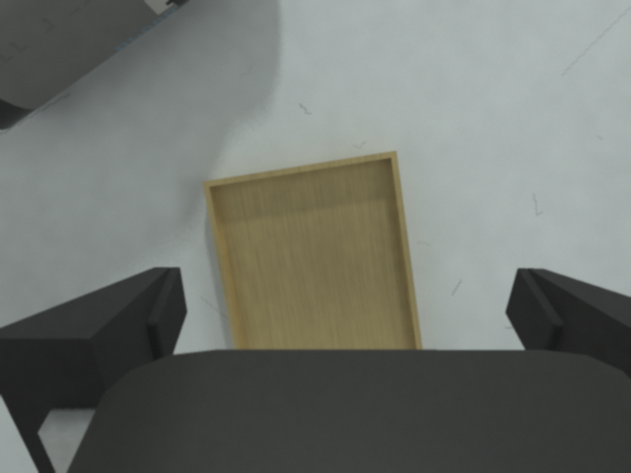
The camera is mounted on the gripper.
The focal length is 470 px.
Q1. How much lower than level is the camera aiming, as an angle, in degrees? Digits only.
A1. 81

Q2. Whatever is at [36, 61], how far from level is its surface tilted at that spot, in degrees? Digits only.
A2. 60

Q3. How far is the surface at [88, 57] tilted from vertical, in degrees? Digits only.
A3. 7

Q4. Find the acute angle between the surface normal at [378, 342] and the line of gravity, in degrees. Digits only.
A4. 0

